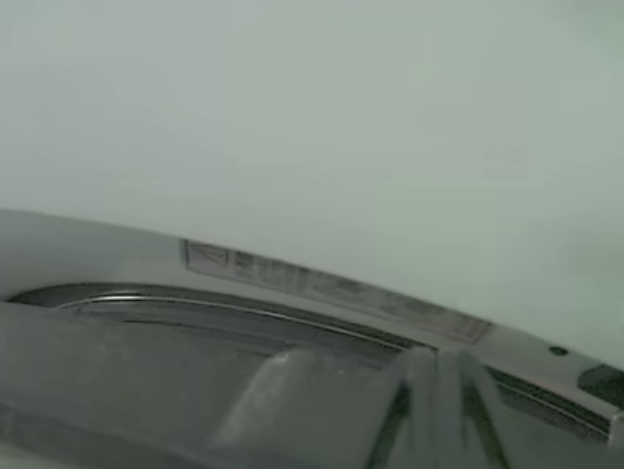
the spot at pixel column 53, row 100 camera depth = 0.130 metres
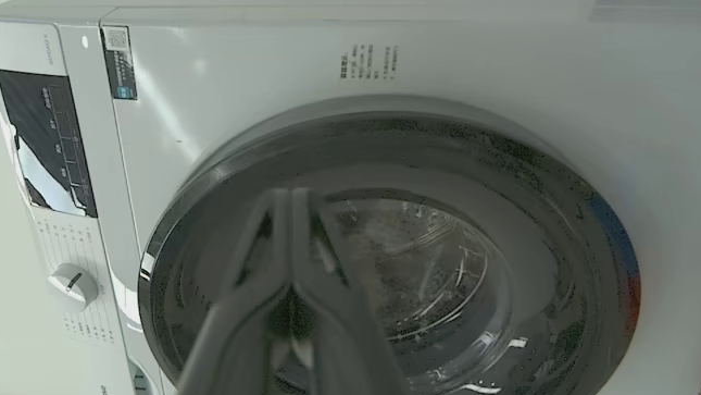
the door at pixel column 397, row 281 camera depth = 0.618 metres
